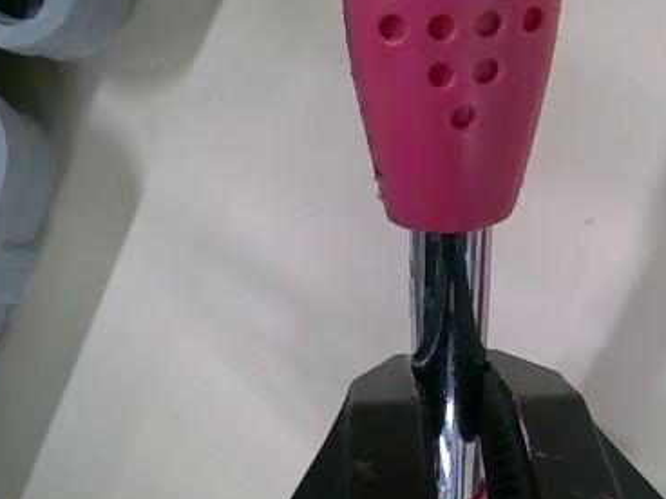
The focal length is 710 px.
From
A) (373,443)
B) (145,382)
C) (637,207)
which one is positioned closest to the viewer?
(373,443)

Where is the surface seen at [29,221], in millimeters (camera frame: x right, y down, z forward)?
(-62, -5, 152)

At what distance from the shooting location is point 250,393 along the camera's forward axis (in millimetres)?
145

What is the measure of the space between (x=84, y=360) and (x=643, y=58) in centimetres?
12.7

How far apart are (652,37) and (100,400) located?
5.15 inches

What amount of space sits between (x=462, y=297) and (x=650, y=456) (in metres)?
0.060

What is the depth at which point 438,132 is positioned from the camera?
0.077 metres

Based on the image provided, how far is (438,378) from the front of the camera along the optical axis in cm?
9.5

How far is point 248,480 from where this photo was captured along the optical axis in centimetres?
14.4

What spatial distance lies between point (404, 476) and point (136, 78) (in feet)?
0.371

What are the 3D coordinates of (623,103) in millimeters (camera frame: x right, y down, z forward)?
(52, -26, 126)

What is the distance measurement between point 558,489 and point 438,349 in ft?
0.102

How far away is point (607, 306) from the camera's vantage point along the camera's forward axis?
4.92 inches

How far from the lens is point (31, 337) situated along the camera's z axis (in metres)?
0.157

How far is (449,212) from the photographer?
81 mm

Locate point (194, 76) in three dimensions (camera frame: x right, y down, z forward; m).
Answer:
(-0.028, -0.034, 0.149)

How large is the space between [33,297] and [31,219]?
0.057 ft

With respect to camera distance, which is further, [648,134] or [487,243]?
[648,134]

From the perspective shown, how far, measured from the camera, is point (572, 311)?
0.127 meters

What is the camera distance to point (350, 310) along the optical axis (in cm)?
13.9

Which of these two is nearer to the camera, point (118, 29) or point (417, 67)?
point (417, 67)

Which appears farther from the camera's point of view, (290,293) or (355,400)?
(290,293)

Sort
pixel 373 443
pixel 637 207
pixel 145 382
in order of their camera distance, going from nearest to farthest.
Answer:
pixel 373 443, pixel 637 207, pixel 145 382
